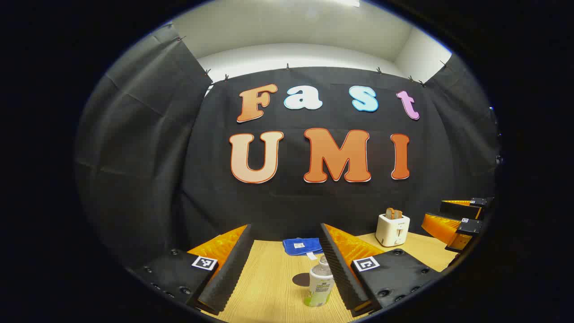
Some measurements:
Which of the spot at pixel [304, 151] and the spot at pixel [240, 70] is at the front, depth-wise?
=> the spot at pixel [304, 151]
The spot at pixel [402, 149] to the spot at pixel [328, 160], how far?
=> 51.3 cm
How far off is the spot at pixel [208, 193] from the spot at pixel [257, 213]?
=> 30.9 cm
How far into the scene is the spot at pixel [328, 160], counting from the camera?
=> 68.5 cm
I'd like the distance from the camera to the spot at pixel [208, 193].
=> 70.3 cm
